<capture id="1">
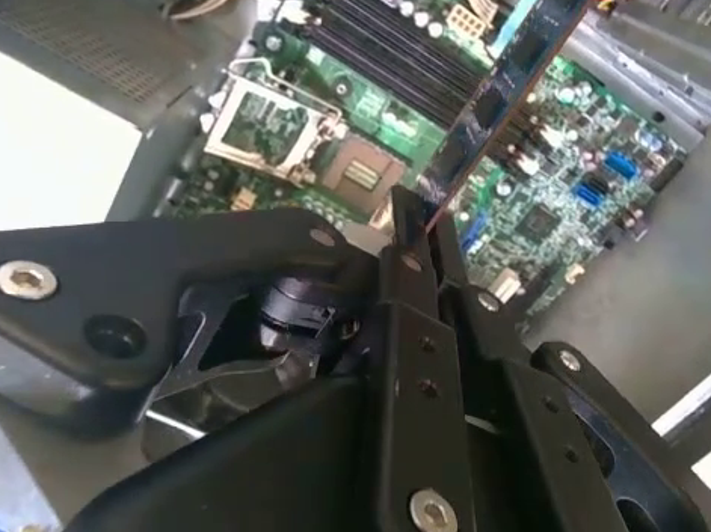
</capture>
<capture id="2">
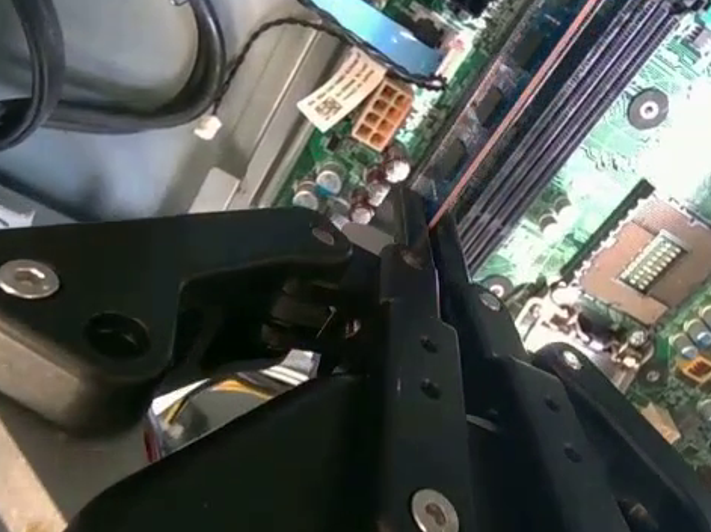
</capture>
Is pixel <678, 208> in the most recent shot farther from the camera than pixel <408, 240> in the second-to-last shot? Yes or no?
Yes

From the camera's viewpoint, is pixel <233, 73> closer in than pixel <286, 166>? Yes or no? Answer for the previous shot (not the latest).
Yes

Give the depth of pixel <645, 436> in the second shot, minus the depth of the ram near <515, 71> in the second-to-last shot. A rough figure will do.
-4 cm

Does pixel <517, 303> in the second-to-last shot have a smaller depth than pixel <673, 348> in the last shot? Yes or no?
No

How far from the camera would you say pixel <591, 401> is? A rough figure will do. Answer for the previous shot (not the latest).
10 cm

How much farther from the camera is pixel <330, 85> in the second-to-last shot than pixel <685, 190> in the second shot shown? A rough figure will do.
15 cm

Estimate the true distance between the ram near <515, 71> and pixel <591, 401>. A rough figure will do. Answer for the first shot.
8 cm

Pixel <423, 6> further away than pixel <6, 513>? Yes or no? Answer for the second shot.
Yes

